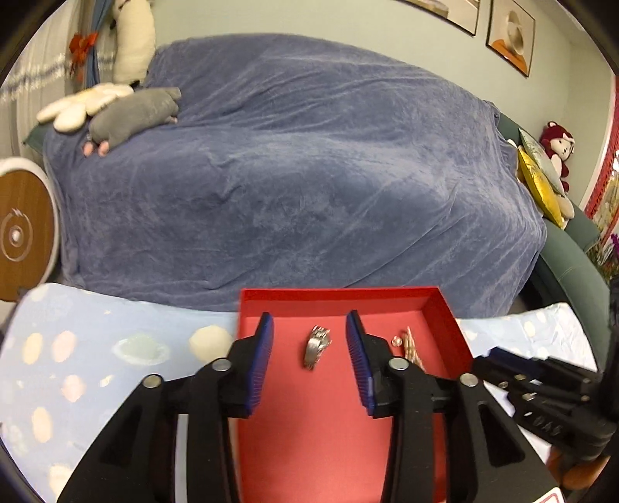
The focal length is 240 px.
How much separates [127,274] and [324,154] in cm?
81.5

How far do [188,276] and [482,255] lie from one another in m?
1.078

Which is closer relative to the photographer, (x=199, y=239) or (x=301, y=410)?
(x=301, y=410)

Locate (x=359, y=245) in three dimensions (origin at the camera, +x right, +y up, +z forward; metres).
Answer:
(0.143, 0.042, 0.701)

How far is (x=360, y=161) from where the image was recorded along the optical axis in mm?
687

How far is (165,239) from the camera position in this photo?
67.2cm

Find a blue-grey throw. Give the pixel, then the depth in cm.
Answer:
(310, 174), 62.4 cm

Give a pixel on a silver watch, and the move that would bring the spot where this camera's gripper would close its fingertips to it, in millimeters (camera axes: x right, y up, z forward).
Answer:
(316, 346), offset (6, -51, 96)

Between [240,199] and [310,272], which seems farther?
[310,272]

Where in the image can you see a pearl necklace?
[410,344]

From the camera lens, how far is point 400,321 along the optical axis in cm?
29.0

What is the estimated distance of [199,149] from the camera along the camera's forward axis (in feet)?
2.004

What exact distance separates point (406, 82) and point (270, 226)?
0.996 m

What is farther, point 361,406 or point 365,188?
point 365,188

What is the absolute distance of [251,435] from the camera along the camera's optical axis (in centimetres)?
16.9

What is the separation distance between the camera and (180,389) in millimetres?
63

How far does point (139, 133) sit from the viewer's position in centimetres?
65.6

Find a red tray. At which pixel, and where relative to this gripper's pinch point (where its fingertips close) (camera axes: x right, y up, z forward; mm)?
(337,296), offset (29, -5, 128)

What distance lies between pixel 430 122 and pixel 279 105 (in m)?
0.706

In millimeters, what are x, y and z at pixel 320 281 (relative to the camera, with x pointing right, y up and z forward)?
(29, -66, 744)

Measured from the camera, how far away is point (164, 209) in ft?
2.023
